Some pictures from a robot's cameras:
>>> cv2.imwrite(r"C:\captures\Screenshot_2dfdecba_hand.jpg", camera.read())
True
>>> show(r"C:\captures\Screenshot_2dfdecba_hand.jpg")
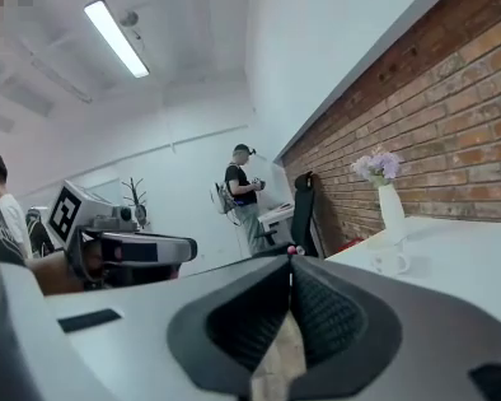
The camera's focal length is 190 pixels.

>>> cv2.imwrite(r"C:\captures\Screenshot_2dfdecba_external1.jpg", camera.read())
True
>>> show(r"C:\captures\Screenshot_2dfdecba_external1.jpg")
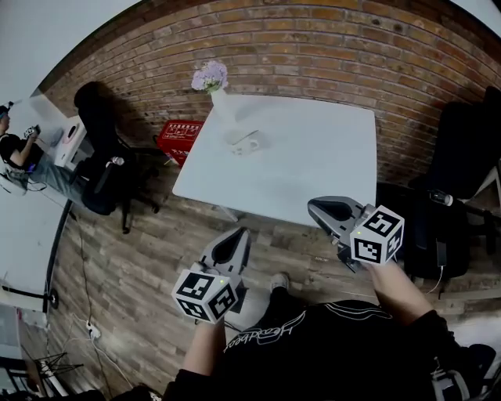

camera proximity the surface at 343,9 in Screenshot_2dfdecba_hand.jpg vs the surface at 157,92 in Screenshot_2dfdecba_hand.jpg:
The surface at 343,9 in Screenshot_2dfdecba_hand.jpg
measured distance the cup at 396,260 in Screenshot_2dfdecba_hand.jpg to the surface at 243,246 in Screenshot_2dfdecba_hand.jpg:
271.9 centimeters
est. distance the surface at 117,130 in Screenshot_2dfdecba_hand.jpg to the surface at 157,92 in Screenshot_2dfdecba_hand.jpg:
94.3 centimeters
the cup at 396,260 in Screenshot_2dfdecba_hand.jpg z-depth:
40.4 centimeters
